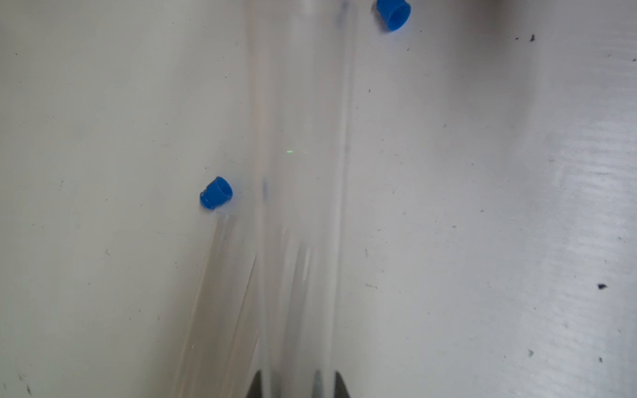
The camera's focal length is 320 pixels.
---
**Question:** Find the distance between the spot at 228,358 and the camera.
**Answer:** Approx. 19.8 cm

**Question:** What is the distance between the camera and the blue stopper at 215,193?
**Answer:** Approx. 21.1 cm

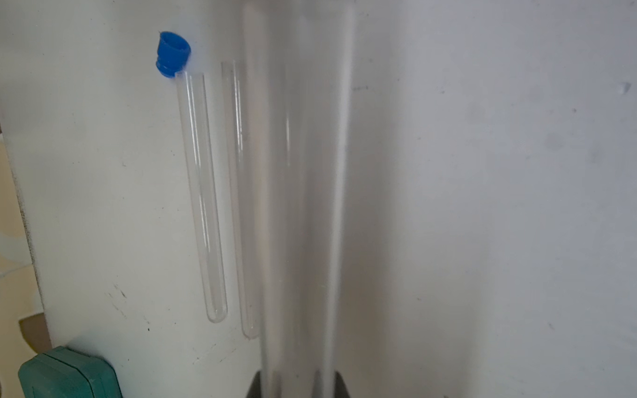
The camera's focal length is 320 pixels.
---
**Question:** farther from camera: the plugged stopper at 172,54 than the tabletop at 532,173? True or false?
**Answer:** True

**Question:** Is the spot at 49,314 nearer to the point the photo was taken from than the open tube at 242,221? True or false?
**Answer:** False

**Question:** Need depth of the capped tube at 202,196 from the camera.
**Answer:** Approx. 20.0 cm

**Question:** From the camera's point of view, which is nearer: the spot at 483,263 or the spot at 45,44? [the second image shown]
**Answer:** The spot at 483,263

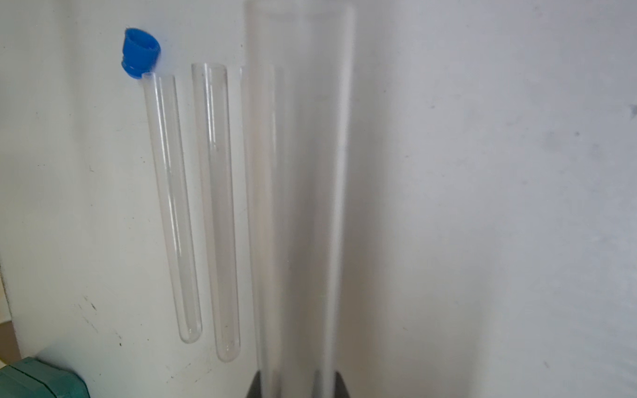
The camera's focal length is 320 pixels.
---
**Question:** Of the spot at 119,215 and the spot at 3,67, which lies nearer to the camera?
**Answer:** The spot at 119,215

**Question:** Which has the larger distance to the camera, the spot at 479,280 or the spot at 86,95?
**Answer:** The spot at 86,95

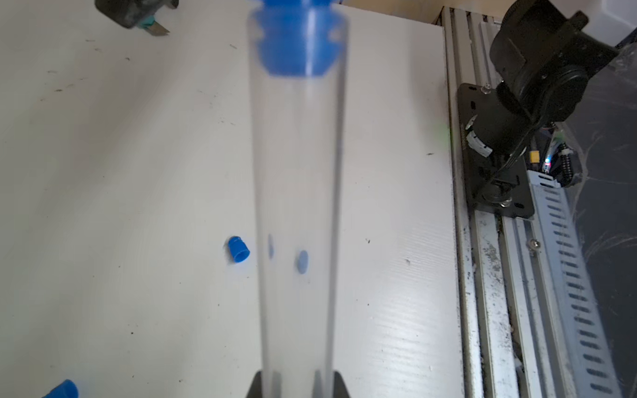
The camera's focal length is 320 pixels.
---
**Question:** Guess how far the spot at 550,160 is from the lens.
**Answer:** Approx. 41.0 cm

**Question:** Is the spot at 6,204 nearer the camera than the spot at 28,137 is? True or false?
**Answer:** True

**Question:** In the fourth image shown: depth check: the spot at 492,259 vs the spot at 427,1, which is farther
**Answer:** The spot at 427,1

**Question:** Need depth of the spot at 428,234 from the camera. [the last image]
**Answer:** Approx. 33.4 cm

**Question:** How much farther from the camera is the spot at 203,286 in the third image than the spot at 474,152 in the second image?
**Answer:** 6.9 cm

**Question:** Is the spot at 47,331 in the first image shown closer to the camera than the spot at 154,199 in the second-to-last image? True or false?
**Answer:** False

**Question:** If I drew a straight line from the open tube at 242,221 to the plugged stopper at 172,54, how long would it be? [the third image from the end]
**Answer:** Approx. 9.8 cm

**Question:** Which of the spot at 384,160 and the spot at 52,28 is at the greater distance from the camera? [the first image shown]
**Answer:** The spot at 52,28

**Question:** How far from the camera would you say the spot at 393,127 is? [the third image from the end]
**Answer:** Approx. 12.9 cm

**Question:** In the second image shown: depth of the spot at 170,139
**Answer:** Approx. 20.7 cm

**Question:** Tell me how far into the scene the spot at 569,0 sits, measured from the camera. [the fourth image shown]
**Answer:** Approx. 28.9 cm

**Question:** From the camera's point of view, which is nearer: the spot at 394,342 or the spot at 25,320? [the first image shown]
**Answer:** The spot at 394,342

